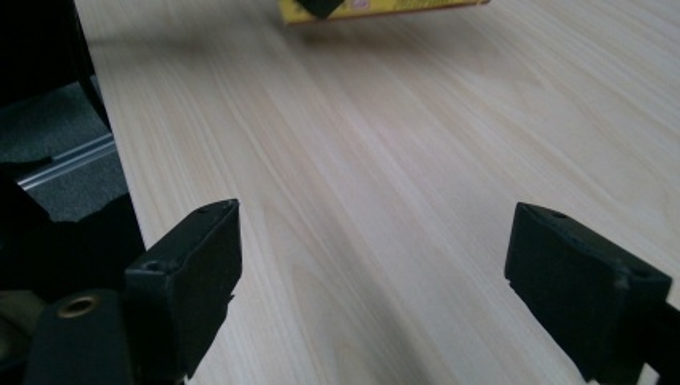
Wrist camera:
Relative to the camera, the surface at (x=366, y=231) sits at a depth of 18.6cm.
distance from the surface at (x=226, y=39) to the surface at (x=595, y=69) is roughly 26.8cm
Of the surface at (x=595, y=69) and the surface at (x=430, y=276), the one with the larger depth is the surface at (x=595, y=69).
The depth of the surface at (x=311, y=220) is 19.2cm.
The distance from the camera to the surface at (x=425, y=60) comes out to 24.6cm.
The z-distance from the camera to the surface at (x=226, y=39) is 28.1cm.
The estimated depth of the surface at (x=292, y=348) from the camera is 16.0cm.
